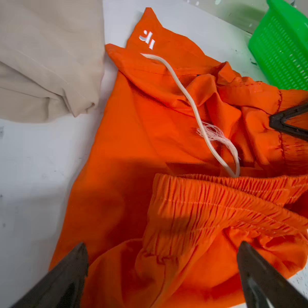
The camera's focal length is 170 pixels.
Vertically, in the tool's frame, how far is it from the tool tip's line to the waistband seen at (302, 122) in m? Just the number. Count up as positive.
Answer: +0.017
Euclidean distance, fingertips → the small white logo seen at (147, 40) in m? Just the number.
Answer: 0.283
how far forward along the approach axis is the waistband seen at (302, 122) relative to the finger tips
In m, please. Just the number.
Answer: 0.152
